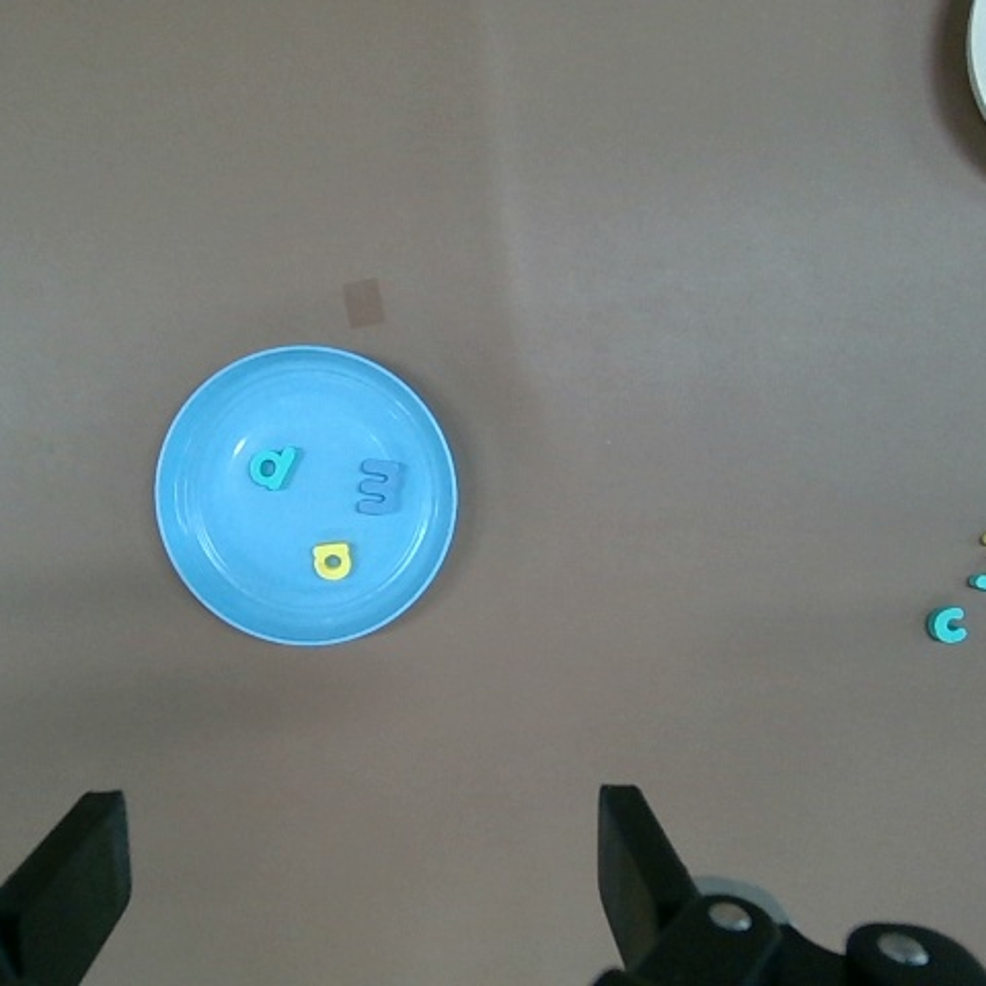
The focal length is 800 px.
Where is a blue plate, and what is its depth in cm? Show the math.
Location: (302, 473)
Edges: (157, 496), (457, 496)
Apparent size = 457 - 157 = 300 px
Real size ≈ 19.7 cm
Depth = focal length × real size / apparent size = 800 × 19.7 / 300 = 52.5 cm
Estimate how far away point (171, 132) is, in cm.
52.2
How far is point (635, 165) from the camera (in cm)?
52.6
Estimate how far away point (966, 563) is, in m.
0.554
